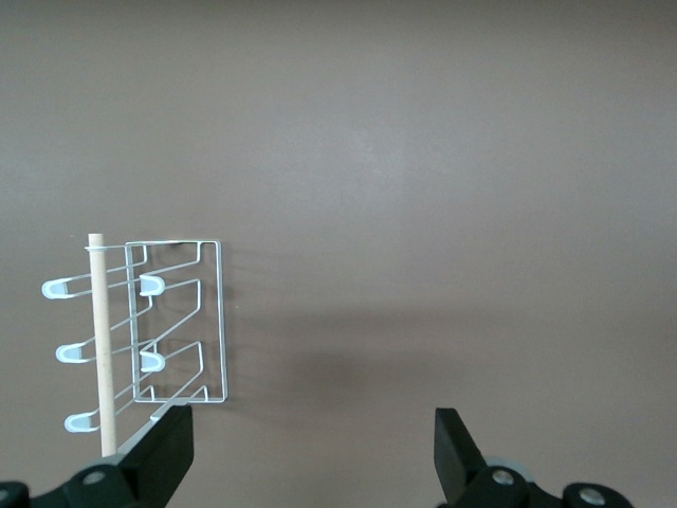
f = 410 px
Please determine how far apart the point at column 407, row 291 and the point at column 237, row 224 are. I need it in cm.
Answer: distance from the point at column 407, row 291 to the point at column 237, row 224 is roughly 24.5 centimeters
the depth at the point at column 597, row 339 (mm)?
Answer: The point at column 597, row 339 lies at roughly 538 millimeters from the camera.
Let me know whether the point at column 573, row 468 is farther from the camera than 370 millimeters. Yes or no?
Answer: Yes.
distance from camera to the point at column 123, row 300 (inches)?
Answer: From the viewpoint of this photo, the point at column 123, row 300 is 22.6 inches away.
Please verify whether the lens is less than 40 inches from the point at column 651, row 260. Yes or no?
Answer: Yes.
